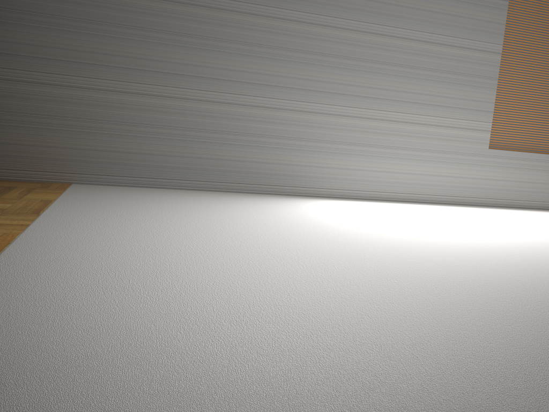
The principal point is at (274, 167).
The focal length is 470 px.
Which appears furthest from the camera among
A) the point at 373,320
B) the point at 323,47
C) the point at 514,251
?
the point at 323,47

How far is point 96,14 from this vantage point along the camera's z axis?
4186 mm

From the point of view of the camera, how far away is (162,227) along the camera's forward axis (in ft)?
9.81

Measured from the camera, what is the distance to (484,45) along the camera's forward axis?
5240 mm

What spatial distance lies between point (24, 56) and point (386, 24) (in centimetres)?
345

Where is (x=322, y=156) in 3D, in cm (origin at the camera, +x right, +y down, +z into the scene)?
(50, -11, 489)

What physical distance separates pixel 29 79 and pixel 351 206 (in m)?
3.11

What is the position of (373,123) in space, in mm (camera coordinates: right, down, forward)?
(1049, -468, 4999)

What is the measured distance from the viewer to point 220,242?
2.76 m

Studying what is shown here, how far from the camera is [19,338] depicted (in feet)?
4.68

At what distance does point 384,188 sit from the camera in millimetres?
5117

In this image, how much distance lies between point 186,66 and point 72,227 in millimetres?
2139

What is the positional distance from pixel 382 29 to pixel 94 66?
285 cm

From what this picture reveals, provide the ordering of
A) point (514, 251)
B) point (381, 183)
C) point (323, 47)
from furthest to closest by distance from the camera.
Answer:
point (381, 183)
point (323, 47)
point (514, 251)

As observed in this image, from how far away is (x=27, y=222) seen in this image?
2.79 meters

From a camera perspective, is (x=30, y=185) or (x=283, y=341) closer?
(x=283, y=341)

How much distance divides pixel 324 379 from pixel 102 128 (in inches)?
139

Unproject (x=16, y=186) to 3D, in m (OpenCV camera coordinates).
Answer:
(-2.11, 0.15, 3.89)

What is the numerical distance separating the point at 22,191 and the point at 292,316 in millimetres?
2829

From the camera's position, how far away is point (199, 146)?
4552 mm

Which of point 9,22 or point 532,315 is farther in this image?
point 9,22

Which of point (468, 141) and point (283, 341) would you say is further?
point (468, 141)

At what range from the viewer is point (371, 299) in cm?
205
